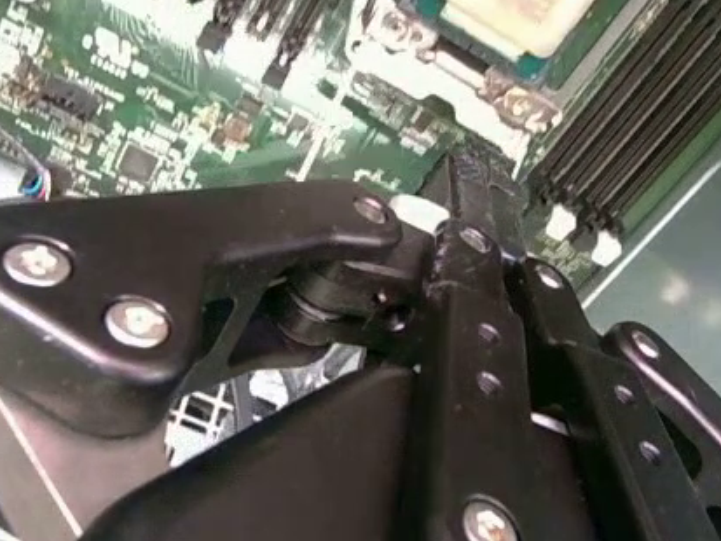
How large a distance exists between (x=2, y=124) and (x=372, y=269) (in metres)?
0.177

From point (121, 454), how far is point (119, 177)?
0.622 feet

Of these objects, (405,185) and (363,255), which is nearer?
(363,255)

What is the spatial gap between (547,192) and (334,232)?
0.138 meters

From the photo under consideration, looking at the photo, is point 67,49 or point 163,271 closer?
point 163,271

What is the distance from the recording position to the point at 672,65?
0.207 metres

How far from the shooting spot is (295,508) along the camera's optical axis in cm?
6.4

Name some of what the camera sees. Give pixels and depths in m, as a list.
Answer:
- socket (606, 20): 0.202 m

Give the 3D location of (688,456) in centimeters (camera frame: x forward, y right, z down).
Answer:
(10.3, 5.0, 2.8)

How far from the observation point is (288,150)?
23.4 centimetres

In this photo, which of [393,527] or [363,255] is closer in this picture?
[393,527]

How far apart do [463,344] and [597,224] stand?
159mm

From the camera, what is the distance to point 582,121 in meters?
0.218

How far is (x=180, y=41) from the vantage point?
21.4cm

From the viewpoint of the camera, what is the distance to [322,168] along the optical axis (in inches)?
9.35

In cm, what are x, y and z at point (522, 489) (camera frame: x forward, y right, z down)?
(6.9, 1.6, 2.2)

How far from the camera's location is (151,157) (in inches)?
9.36

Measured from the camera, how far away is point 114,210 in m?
0.085
